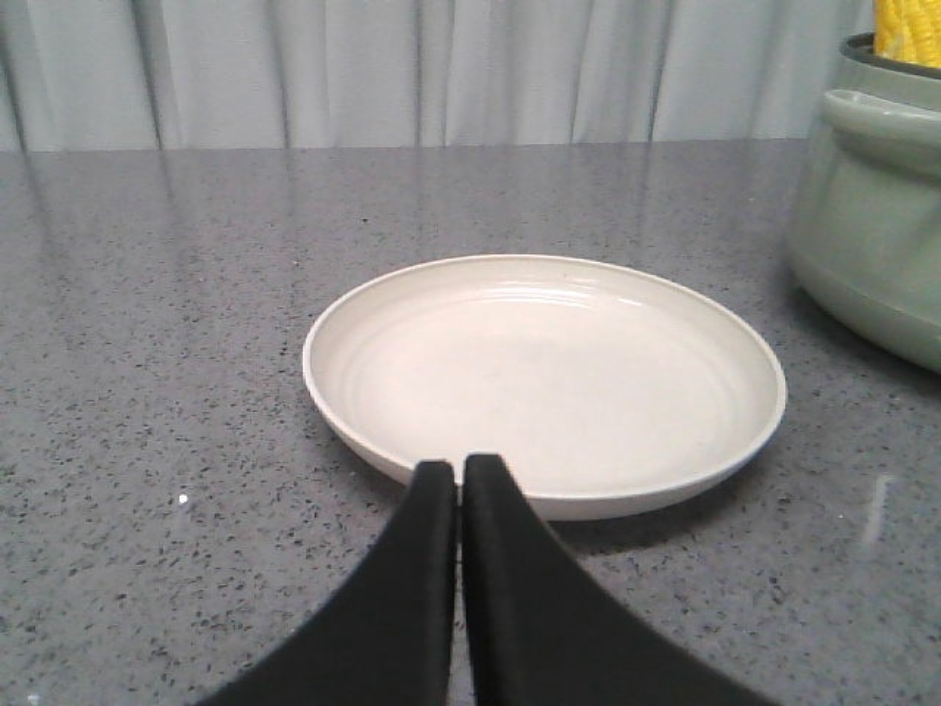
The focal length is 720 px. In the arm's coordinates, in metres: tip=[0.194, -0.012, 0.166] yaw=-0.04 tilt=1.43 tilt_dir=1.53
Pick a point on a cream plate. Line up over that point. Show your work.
Cream plate: pixel (544, 375)
Going straight down, the gripper lands: below the picture
Gap right in the picture ~ 0.044 m
Gap up in the picture ~ 0.181 m
Picture right, in the arm's axes = (cos(yaw), sin(yaw)) = (cos(-0.04), sin(-0.04)) = (0.999, -0.040)
Picture up, in the arm's axes = (-sin(yaw), cos(yaw)) = (0.040, 0.999)
Move = gap right * picture right + gap up * picture up = 0.044 * (0.999, -0.040) + 0.181 * (0.040, 0.999) = (0.051, 0.179) m
New position = tip + move = (0.194, -0.012) + (0.051, 0.179) = (0.245, 0.167) m
Length of the move = sqrt(0.051**2 + 0.179**2) = 0.186 m
Lined up before the move (within 0.02 m)? 0.186 >= 0.02, so no
